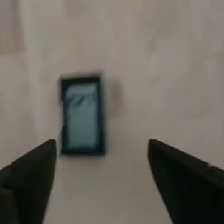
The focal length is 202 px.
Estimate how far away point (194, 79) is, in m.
0.15
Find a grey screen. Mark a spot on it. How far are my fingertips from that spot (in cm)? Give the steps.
Where the fingertips would meet: pixel (102, 147), depth ≈ 10.9 cm
Grey screen: pixel (82, 115), depth ≈ 14.8 cm
Ahead = object depth - fingertip depth = 14.8 - 10.9 = 3.9 cm
Right of the fingertips ≈ -1.1 cm
Down from the fingertips ≈ -1.7 cm
Distance = sqrt(ahead^2 + right^2 + down^2) = sqrt(3.9^2 + (-1.1)^2 + (-1.7)^2) = 4.4 cm
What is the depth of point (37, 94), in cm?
17.4
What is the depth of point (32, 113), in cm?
17.2
